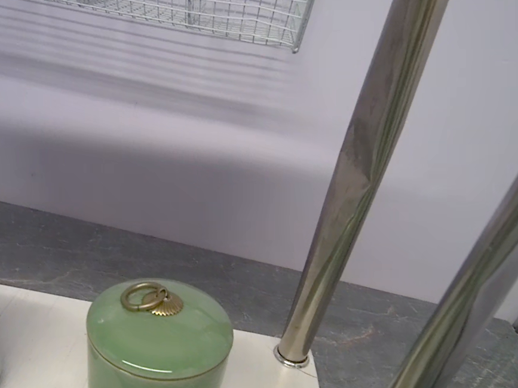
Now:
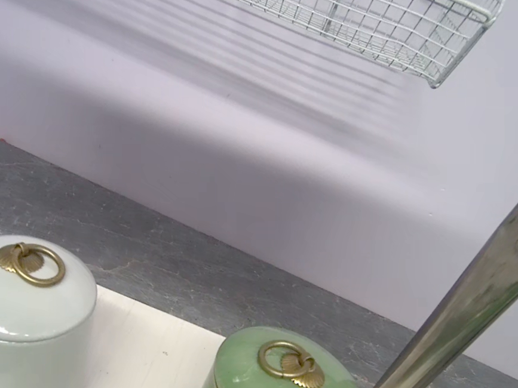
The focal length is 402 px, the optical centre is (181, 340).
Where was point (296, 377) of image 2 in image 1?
[152, 307]
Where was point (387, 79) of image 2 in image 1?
[271, 57]
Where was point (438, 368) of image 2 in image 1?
[328, 293]
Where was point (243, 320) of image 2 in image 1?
hidden
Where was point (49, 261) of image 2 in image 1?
out of view
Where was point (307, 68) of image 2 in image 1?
[198, 62]
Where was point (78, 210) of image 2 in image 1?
[17, 234]
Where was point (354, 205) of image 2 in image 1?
[271, 177]
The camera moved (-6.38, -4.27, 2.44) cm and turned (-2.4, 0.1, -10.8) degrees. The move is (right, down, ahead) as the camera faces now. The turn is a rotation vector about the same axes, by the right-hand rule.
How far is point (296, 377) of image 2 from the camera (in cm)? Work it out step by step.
Same point in image 1: (152, 307)
Lens distortion: small
Without the rotation = (152, 307) rotated by (2.4, -0.1, 10.8) degrees = (159, 285)
Disparity in x = 159 - 296 = -137 px
Pixels from centre = 159 - 181 = -22 px
Depth = (focal length · move right - pixels from centre · move ahead) / disparity = (402 · (-6.38) - (-22) · 2.44) / (-137) = (-2564.76 - (-53.68)) / (-137) = -2511.08 / (-137) = 18.3 cm
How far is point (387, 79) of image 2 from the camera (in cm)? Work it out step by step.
Same point in image 1: (271, 57)
Lens distortion: small, but non-square pixels can throw off triangulation
Depth by eye ≈ 45.3 cm
